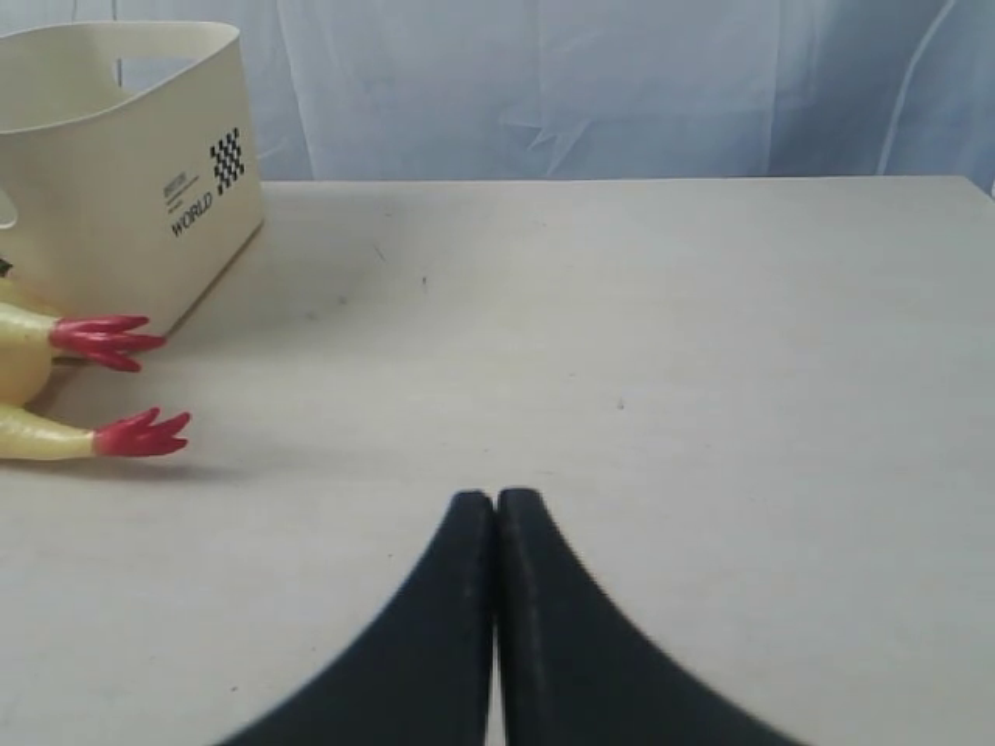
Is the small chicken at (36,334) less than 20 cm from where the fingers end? No.
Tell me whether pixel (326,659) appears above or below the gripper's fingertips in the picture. Below.
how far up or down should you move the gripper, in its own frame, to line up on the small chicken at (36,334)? Down 4.8 cm.
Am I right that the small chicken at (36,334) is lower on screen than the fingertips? No.
